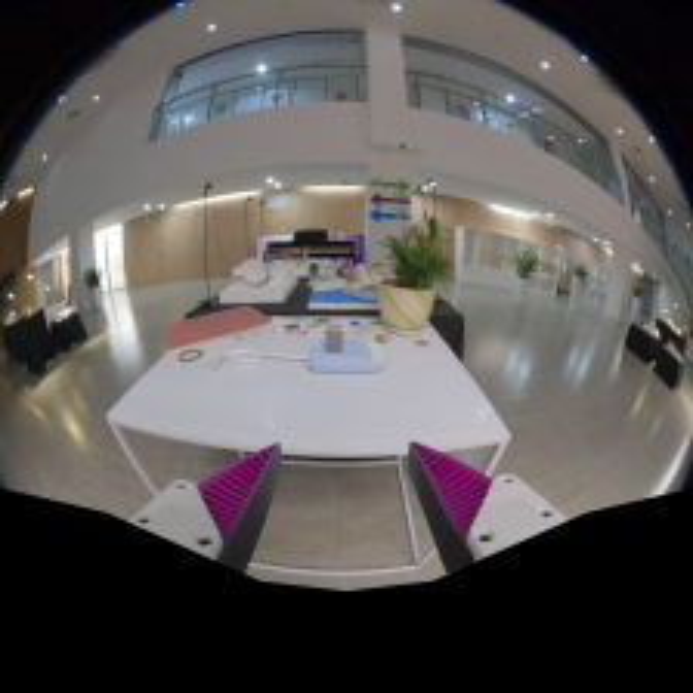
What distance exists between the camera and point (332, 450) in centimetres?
39.9

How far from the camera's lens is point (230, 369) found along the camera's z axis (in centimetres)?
60.1

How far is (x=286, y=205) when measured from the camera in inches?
203.73

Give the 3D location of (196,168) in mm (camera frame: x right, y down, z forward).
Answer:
(-2378, -2797, 3057)

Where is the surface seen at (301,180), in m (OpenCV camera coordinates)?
(-0.823, -2.998, 4.230)

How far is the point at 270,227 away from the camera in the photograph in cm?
536.0

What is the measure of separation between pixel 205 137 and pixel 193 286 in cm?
356.2

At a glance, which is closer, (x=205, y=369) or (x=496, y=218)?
(x=205, y=369)

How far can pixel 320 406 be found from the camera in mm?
487

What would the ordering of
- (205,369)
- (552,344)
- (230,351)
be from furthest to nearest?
(552,344) → (230,351) → (205,369)

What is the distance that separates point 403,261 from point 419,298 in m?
0.117

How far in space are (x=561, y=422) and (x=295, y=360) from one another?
6.601ft

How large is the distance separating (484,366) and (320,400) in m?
2.260

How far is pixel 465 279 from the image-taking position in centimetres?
557.3

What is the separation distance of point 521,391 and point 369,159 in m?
3.418

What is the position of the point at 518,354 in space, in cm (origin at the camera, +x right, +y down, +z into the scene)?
(190.3, 9.7, 257.1)

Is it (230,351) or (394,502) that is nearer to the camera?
(230,351)

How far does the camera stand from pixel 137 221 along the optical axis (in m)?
4.863

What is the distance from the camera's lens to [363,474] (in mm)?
1285

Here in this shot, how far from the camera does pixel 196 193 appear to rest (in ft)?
13.473

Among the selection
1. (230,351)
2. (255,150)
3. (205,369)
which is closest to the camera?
(205,369)

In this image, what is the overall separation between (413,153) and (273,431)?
13.249ft

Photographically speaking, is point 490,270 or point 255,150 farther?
point 490,270
